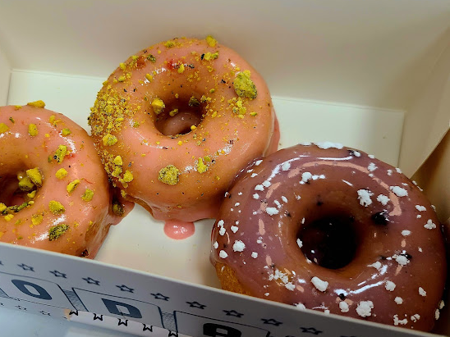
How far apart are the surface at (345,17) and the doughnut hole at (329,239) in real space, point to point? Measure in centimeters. 9.5 centimeters.
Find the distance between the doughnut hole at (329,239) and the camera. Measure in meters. 0.291 meters.
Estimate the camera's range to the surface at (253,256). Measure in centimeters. 26.4 centimeters.
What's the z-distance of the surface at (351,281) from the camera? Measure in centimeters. 25.7 centimeters.
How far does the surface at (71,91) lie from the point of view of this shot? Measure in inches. 14.0 inches.
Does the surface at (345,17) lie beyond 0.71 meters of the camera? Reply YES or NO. NO.
